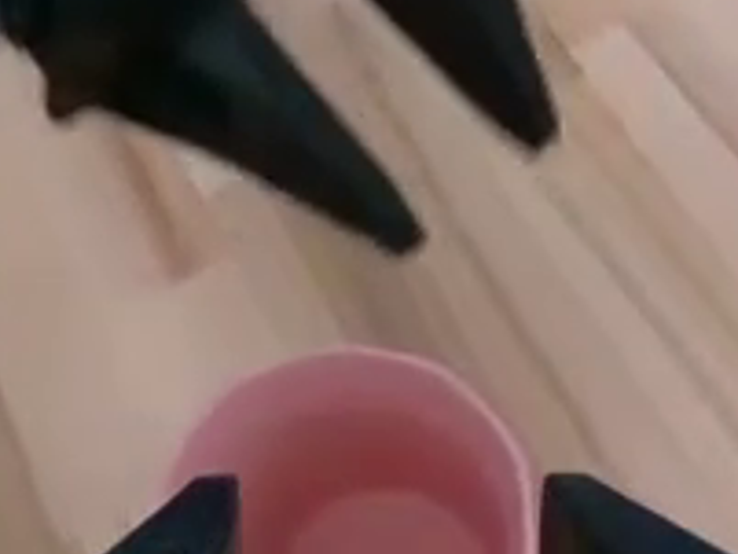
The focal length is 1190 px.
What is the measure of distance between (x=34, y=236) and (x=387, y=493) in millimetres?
164

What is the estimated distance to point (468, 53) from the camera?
0.808 feet

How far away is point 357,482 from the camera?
1.181ft

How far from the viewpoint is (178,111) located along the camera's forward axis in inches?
9.14

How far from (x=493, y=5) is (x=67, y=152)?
24.6 cm

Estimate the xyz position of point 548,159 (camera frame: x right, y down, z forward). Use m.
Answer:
(0.060, -0.039, 0.414)

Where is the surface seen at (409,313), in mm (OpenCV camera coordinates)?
(13, 12, 396)

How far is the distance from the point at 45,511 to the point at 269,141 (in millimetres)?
208

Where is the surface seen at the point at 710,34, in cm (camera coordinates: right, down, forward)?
(11.7, -8.4, 42.6)

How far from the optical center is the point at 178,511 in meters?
0.10

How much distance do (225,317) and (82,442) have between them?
63 mm

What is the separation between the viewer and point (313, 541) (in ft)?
1.18

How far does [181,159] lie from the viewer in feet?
1.43

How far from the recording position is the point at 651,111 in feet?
1.36

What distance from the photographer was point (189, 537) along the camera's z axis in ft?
0.30

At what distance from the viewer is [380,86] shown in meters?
0.44

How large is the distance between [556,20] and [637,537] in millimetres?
366
